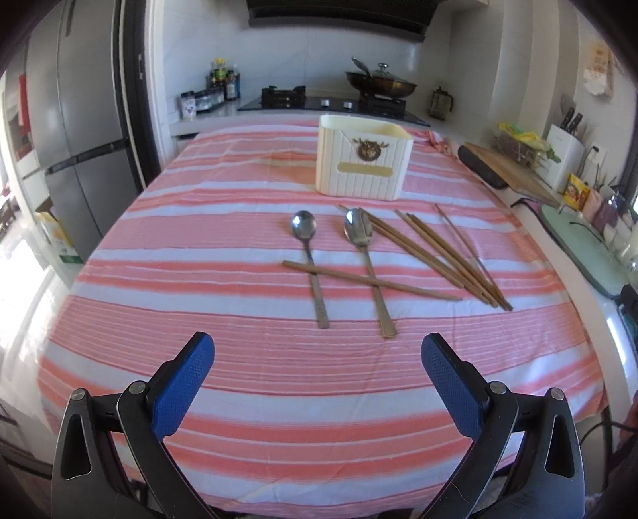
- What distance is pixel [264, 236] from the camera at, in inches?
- 13.3 inches.
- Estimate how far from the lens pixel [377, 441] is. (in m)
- 0.160 meters.
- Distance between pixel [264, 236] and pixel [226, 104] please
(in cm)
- 97.3 centimeters.
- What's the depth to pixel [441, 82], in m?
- 0.981 meters.
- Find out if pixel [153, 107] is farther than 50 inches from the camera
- No.
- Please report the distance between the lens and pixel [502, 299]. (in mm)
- 277 millimeters.
